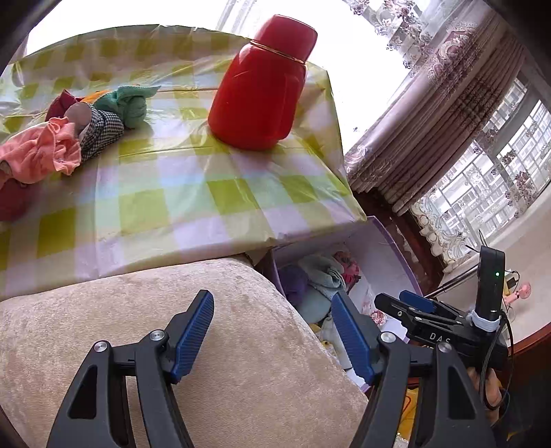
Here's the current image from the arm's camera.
[request] what depth is the worktop near x=179, y=207 at
[reply] around 220mm
[request] Which is the closer of the two, pixel x=145, y=205 or the red bottle near x=262, y=83?
[reply] pixel x=145, y=205
[request] Please report how much more distance separates the camera from pixel x=220, y=240 than from pixel x=285, y=339.
[reply] around 76mm
[request] Estimate the distance from the camera to the beige cushion near x=247, y=350.
[reply] around 126mm
[request] Straight-line distance, pixel x=382, y=206 to the beige cushion near x=247, y=350?
[reply] around 2019mm
[request] Is pixel x=327, y=74 nearer to the camera than pixel x=365, y=346, or the other way round?
[reply] pixel x=365, y=346
